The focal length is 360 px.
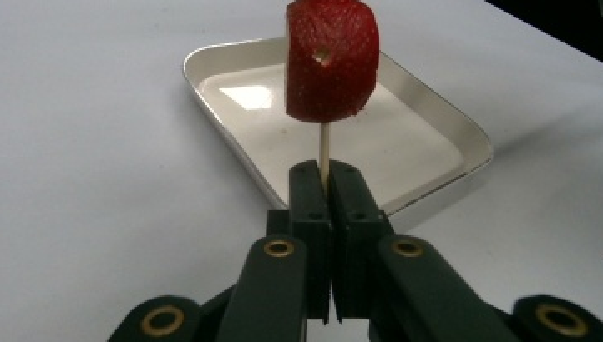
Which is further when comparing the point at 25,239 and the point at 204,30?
the point at 204,30

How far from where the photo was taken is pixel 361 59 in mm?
72

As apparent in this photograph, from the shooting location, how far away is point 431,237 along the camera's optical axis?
18.3 centimetres

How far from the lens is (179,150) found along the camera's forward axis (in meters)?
0.183

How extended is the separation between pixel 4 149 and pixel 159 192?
0.243 ft

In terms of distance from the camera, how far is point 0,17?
226 mm

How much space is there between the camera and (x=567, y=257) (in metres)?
0.196

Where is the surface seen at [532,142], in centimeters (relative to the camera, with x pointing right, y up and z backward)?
(16.8, 2.1, -27.1)

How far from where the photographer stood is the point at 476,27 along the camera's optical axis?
0.423 metres

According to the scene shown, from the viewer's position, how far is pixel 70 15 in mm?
246

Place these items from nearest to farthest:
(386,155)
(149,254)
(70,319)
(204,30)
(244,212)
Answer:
(70,319) < (149,254) < (244,212) < (386,155) < (204,30)

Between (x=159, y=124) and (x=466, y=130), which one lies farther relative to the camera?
(x=466, y=130)

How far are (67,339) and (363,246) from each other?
0.348ft

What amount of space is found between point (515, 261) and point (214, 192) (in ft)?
0.503

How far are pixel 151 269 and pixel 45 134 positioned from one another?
0.304 feet

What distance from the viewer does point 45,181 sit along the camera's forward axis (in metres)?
0.152

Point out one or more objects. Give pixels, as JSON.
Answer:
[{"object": "thin wooden skewer", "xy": [326, 145]}]

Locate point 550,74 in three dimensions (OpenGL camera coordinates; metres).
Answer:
(0.249, 0.097, -0.372)
